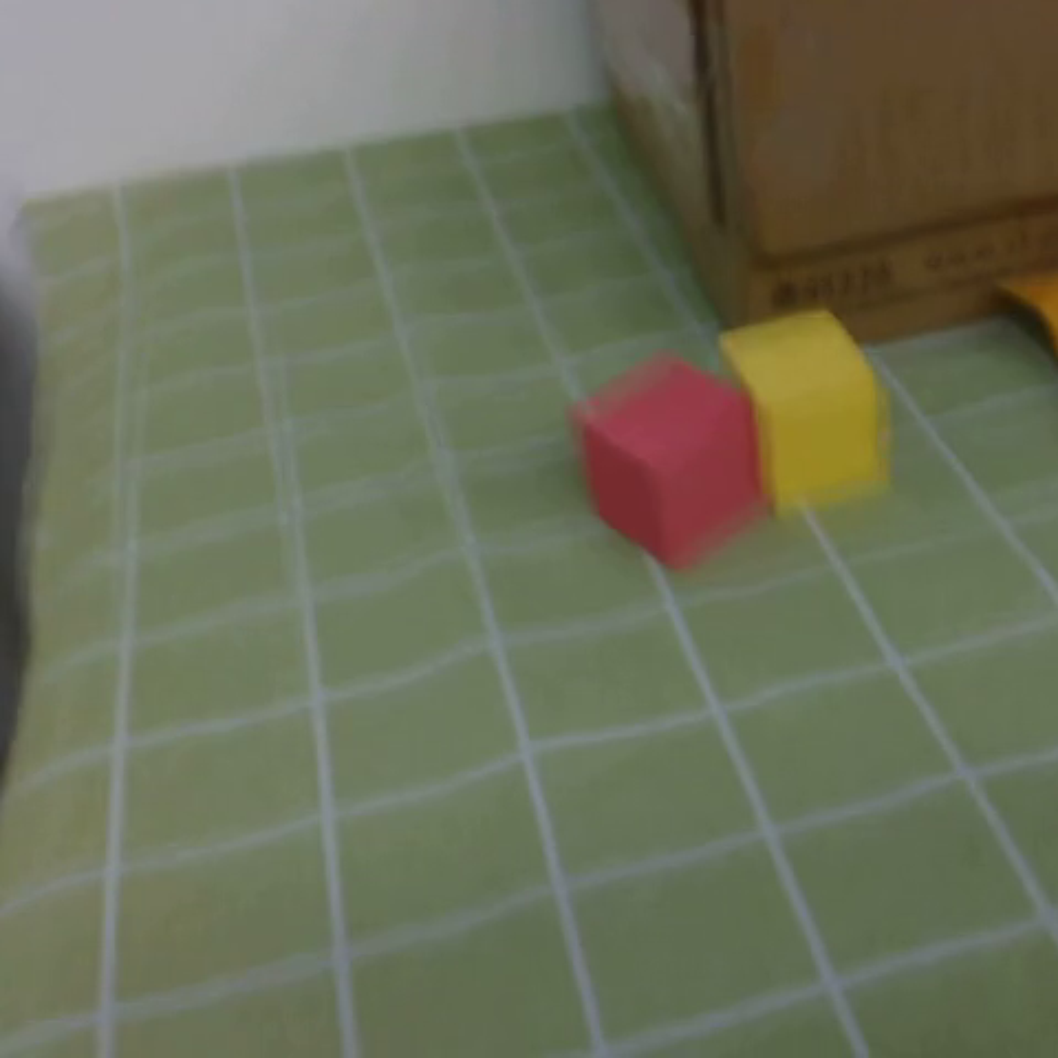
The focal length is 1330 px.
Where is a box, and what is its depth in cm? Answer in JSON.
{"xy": [878, 159], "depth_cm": 40.8}
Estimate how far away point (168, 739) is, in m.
0.351
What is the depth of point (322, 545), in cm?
40.7
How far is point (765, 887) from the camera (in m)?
0.300
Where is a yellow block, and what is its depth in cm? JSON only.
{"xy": [810, 384], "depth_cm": 38.4}
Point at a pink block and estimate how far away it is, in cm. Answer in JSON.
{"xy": [668, 446], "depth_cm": 36.8}
